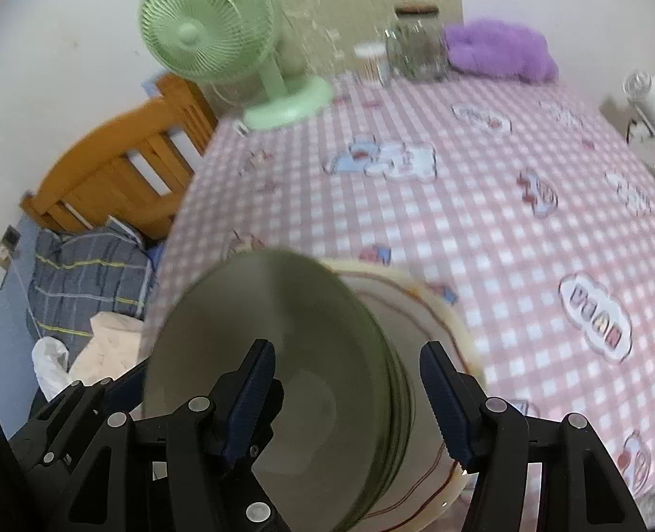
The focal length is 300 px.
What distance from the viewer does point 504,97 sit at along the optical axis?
351 mm

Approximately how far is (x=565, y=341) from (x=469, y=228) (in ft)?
0.446

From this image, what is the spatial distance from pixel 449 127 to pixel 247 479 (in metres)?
0.406

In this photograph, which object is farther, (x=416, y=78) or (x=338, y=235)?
(x=416, y=78)

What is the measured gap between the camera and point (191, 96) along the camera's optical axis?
49.1cm

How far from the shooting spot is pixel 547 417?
0.150m

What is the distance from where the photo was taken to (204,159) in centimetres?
44.4

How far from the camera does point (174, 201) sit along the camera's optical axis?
770mm

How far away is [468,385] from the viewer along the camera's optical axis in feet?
0.263

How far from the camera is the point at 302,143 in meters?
0.388

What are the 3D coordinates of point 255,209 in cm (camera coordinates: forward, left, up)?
(33.9, 8.6, 6.7)

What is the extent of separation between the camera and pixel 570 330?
0.176 metres

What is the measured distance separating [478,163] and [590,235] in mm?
152

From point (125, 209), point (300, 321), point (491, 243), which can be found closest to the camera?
point (300, 321)

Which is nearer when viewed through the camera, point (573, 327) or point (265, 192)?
point (573, 327)

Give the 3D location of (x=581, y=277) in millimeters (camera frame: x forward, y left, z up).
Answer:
(192, -228, -9)

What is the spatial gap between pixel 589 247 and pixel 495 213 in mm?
108

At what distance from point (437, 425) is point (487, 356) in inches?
3.22

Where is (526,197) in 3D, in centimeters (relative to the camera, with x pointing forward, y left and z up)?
(25.1, -20.6, 7.3)

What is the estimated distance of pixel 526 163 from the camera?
0.274m

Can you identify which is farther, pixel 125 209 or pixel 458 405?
pixel 125 209

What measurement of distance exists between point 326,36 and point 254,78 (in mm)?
170

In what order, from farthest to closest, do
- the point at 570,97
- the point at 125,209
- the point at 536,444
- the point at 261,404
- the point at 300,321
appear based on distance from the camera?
the point at 125,209 > the point at 570,97 > the point at 300,321 > the point at 261,404 > the point at 536,444
